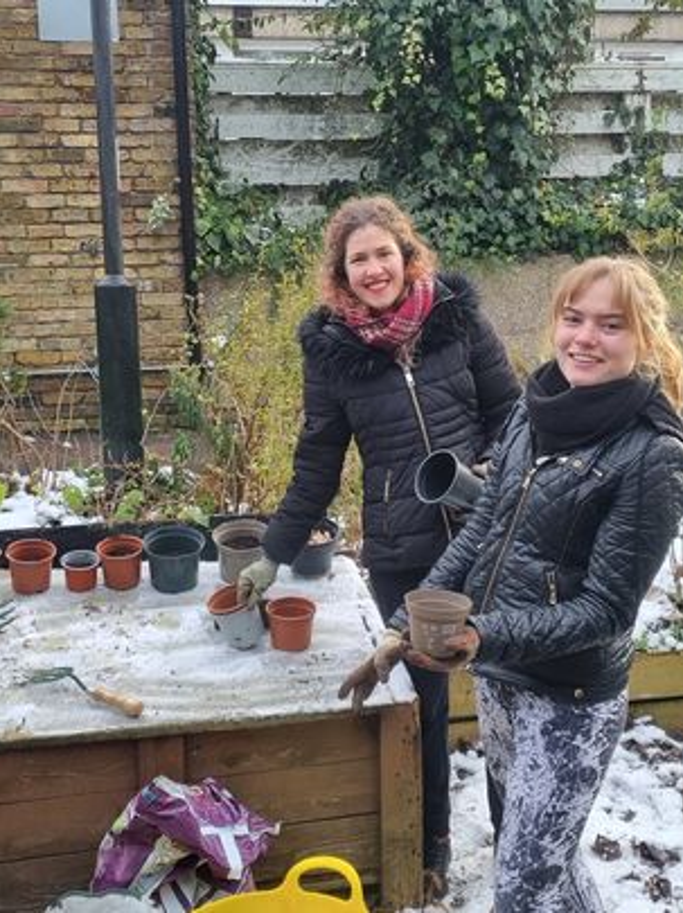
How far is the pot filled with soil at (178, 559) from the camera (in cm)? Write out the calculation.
Edge pixels: (174, 524), (174, 594)
Physical span ≈ 20.5 cm
Apparent span = 594 − 524 = 70 px
Focal length ≈ 1130 px
Distance = focal length × physical span ÷ apparent span = 1130 × 20.5 ÷ 70 = 330.9 cm
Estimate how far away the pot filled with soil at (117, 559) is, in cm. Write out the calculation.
Edge pixels: (120, 534), (119, 591)
Physical span ≈ 16.9 cm
Apparent span = √((120 − 119)² + (591 − 534)²) = 57 px
Distance = focal length × physical span ÷ apparent span = 1130 × 16.9 ÷ 57 = 335.0 cm
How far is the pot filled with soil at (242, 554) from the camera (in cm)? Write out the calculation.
Edge pixels: (235, 518), (235, 583)
Physical span ≈ 19.3 cm
Apparent span = 583 − 518 = 65 px
Distance = focal length × physical span ÷ apparent span = 1130 × 19.3 ÷ 65 = 335.5 cm
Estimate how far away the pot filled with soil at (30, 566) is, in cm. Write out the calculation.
Edge pixels: (30, 538), (30, 595)
Physical span ≈ 16.5 cm
Apparent span = 595 − 538 = 57 px
Distance = focal length × physical span ÷ apparent span = 1130 × 16.5 ÷ 57 = 327.1 cm
